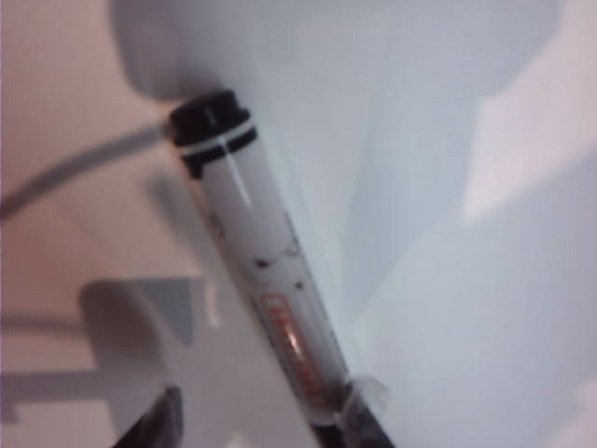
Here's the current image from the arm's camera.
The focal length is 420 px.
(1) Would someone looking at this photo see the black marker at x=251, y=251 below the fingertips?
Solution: no
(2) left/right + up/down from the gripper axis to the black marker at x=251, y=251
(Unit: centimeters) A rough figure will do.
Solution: 0 left, 3 up
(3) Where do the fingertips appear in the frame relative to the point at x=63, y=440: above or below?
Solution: above
